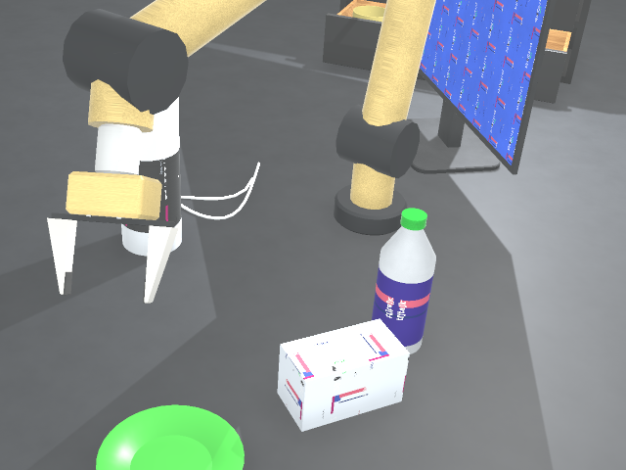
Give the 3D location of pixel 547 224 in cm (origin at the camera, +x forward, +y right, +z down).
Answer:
(133.0, 38.2, -1.7)

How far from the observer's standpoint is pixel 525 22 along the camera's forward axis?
119.6 cm

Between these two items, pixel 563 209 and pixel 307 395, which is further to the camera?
pixel 563 209

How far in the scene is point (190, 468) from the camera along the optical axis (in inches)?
33.12

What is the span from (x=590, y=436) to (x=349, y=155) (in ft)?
1.74

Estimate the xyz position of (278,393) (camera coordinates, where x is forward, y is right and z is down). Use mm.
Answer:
(948, -41, 185)

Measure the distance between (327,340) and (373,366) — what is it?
62mm

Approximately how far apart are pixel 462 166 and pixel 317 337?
64.8cm

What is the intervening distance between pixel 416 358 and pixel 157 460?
350 millimetres

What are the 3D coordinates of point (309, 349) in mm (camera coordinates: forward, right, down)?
(907, -4, 128)

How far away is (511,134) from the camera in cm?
126.3

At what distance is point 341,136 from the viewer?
1223 millimetres

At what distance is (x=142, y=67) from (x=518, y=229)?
28.77 inches

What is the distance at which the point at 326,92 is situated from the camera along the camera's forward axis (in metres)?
1.75

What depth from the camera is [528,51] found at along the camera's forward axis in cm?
119.3

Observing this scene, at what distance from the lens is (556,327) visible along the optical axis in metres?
1.10

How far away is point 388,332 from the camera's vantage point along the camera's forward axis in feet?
3.09

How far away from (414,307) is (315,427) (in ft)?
0.63

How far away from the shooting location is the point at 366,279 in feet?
3.81
